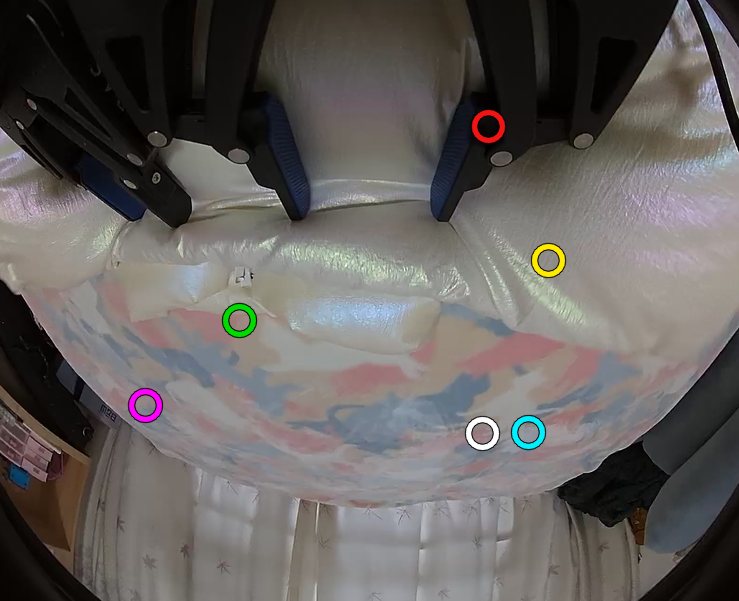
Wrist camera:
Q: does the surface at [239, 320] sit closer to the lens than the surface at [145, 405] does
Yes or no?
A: yes
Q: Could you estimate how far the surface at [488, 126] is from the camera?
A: 6 cm
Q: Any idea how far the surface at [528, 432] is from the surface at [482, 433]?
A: 9 cm
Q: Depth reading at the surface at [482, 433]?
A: 35 cm
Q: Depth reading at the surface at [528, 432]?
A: 36 cm
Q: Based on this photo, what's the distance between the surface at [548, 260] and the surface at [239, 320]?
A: 23 cm
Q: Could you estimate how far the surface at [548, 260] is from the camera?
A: 10 cm
